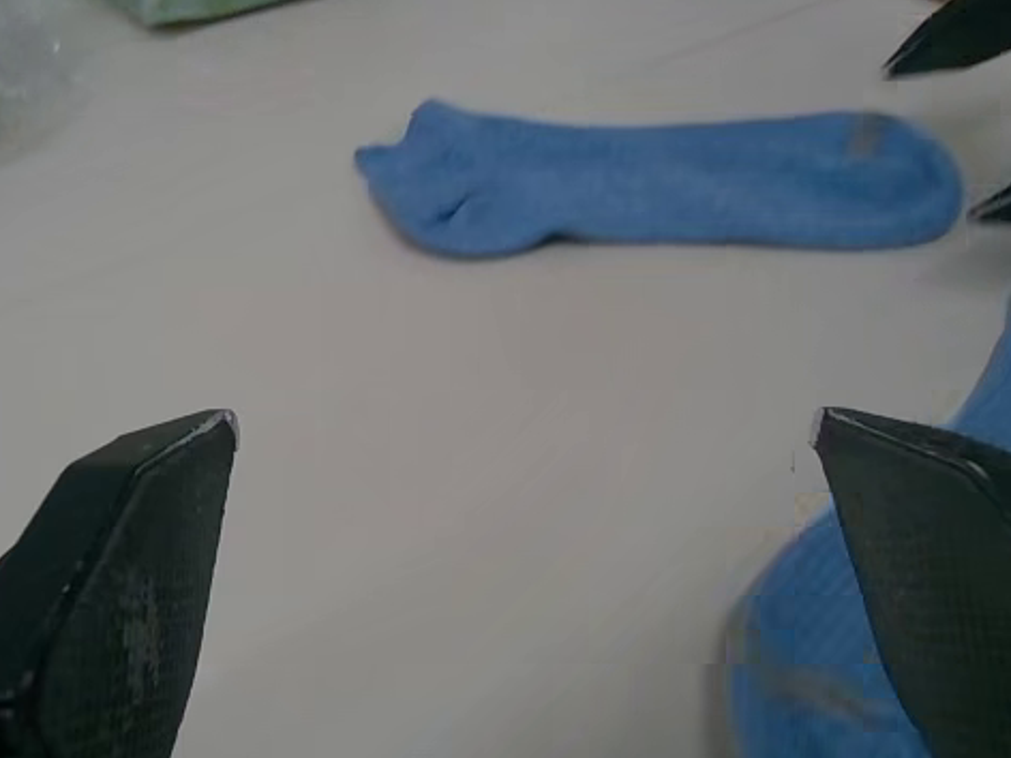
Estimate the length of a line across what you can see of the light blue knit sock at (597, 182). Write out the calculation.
Real size: about 21.1 cm
Edges: (366, 177), (959, 192)
Apparent size = sqrt((959 - 366)^2 + (192 - 177)^2) = 593 px
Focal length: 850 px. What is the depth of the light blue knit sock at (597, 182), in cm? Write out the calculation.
Depth = focal length * real size / apparent size = 850 * 21.1 / 593 = 30.2 cm
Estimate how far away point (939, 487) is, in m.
0.08
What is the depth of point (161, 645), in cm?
7.4
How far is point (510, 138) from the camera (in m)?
0.33
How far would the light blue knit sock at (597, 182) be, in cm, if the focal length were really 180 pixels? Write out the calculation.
Depth = focal length * real size / apparent size = 180 * 21.1 / 593 = 6.4 cm
